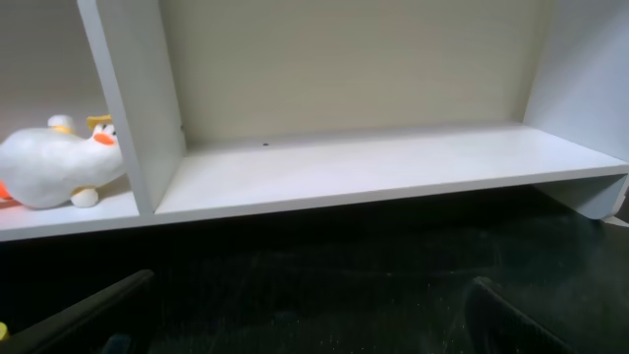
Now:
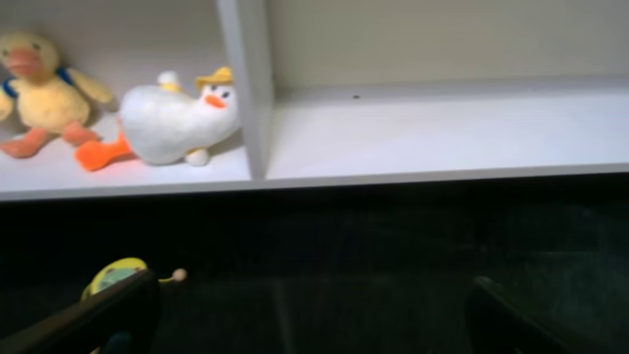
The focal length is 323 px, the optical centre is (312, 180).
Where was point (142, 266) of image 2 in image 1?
[4, 333]
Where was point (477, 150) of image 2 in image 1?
[367, 177]
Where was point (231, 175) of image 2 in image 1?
[118, 212]
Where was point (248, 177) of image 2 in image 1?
[136, 213]
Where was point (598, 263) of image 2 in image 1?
[493, 276]
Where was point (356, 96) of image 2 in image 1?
[265, 144]
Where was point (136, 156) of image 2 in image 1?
[16, 202]
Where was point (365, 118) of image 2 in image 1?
[268, 159]
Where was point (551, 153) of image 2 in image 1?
[433, 175]
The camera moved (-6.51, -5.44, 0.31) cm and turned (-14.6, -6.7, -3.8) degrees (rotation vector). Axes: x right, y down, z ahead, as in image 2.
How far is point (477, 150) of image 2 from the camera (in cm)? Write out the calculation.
In image 1: (367, 177)
Lens distortion: small
Without the rotation = (367, 177) rotated by (14.6, 6.7, 3.8) degrees = (413, 97)
Parallax in x = 413 - 477 = -64 px
Pixels from centre = 413 - 312 = 101 px
Depth = (focal length * move right - pixels from centre * move ahead) / parallax = (323 * (-6.51) - 101 * 0.31) / (-64) = (-2102.73 - 31.31) / (-64) = -2134.04 / (-64) = 33.3 cm
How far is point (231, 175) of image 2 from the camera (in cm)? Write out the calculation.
In image 1: (118, 212)
Lens distortion: small
Without the rotation = (118, 212) rotated by (14.6, 6.7, 3.8) degrees = (165, 119)
Parallax in x = 165 - 231 = -66 px
Pixels from centre = 165 - 312 = -147 px
Depth = (focal length * move right - pixels from centre * move ahead) / parallax = (323 * (-6.51) - (-147) * 0.31) / (-66) = (-2102.73 - (-45.57)) / (-66) = -2057.16 / (-66) = 31.2 cm
